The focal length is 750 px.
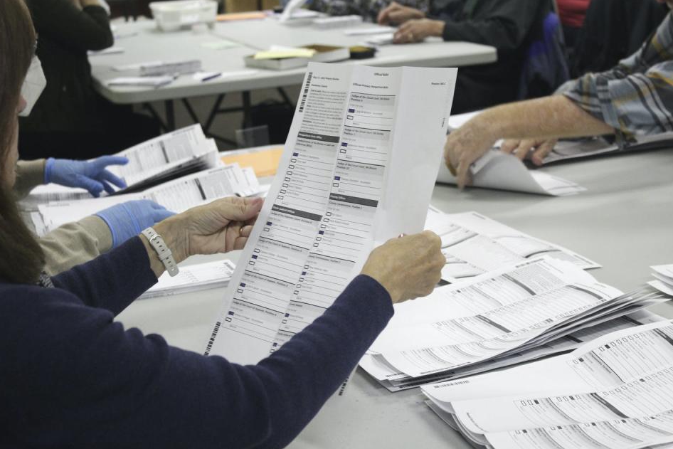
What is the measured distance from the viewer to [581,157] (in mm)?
1957

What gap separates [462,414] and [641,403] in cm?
22

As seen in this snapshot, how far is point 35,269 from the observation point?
2.44 ft

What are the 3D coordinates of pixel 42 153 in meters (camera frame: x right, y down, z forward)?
(-1.13, -0.27, 2.85)

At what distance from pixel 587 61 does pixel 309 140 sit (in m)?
2.38

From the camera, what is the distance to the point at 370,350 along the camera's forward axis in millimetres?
1067

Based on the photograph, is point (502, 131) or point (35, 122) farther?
point (35, 122)

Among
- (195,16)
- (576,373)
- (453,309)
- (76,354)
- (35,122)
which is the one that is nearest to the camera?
(76,354)

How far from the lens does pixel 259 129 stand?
2227 millimetres

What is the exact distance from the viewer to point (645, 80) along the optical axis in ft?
5.78

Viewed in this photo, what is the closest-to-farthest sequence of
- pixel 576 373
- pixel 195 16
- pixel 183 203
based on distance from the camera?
pixel 576 373 → pixel 183 203 → pixel 195 16

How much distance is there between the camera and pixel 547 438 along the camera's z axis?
839 mm

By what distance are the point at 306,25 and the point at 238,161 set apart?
2471mm

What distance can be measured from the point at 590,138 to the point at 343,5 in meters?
3.00

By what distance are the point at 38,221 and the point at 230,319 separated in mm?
796

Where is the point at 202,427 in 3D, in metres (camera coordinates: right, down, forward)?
(-0.13, 0.19, 0.70)

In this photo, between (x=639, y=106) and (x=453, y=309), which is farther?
(x=639, y=106)

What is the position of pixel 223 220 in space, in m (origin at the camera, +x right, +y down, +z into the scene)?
(-0.18, -0.01, 1.21)

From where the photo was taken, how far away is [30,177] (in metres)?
1.81

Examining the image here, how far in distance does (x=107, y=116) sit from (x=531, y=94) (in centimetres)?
187

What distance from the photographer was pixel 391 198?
3.25 feet

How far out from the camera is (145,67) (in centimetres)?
294

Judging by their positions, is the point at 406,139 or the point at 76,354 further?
the point at 406,139
